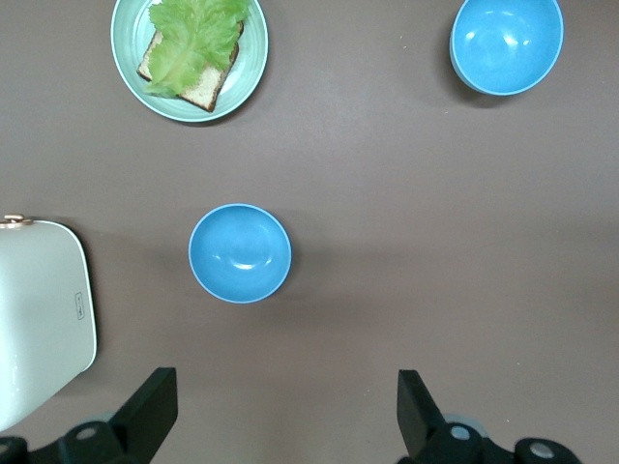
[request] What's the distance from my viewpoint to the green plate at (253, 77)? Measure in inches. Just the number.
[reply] 19.3
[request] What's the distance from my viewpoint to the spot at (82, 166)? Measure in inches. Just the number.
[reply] 20.6
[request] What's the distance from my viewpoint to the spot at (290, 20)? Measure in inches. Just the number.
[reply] 19.4
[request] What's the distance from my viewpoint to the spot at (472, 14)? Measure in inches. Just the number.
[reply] 18.7
